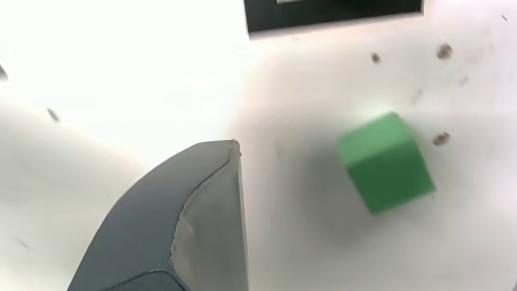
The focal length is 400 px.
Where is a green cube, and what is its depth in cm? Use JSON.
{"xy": [380, 155], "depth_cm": 22.0}
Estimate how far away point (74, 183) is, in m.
0.29
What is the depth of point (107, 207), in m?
0.30
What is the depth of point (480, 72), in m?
0.23
